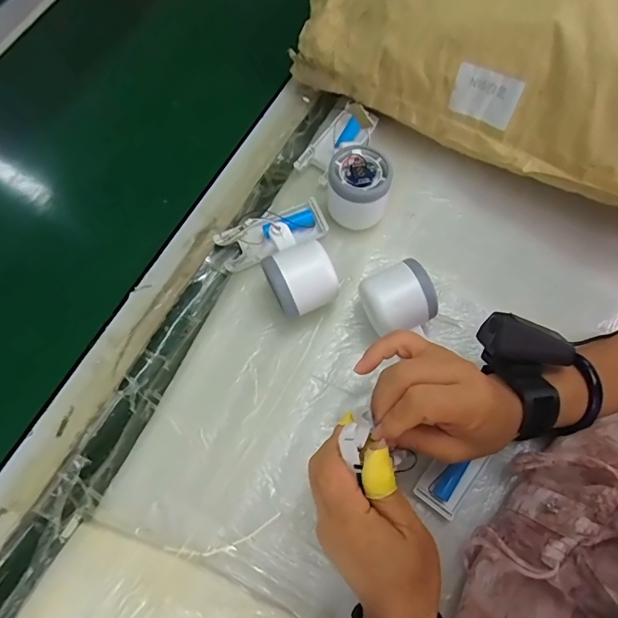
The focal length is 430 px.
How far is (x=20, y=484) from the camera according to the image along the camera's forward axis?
0.371 metres

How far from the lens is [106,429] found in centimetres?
38.8

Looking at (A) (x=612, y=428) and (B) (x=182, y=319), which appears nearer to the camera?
(A) (x=612, y=428)

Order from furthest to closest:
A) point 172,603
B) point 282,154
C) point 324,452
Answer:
point 282,154 → point 172,603 → point 324,452

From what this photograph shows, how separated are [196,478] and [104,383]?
123 millimetres

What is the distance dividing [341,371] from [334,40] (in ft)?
1.034

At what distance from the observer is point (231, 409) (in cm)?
38.6

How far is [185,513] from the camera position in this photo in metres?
0.352

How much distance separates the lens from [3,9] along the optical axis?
594 mm

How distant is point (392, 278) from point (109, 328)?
0.878 feet

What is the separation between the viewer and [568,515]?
25.9 centimetres

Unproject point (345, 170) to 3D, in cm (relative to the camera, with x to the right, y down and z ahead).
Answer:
(3.5, -12.3, 41.0)

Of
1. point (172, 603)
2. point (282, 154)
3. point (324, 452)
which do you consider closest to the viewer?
point (324, 452)

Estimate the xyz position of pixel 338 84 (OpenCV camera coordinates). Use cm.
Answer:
(3.2, -22.3, 47.0)

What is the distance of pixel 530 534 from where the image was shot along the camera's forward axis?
268mm

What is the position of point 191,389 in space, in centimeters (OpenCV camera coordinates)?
(-10.6, 7.5, 39.2)

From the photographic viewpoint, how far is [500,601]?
0.813 feet

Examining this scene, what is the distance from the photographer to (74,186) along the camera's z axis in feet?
2.340

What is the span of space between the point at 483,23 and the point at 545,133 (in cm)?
10.2

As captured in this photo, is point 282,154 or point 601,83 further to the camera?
point 282,154

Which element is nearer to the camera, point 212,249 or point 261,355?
point 261,355

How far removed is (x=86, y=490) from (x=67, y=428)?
0.193 ft

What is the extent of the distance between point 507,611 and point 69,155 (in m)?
0.786
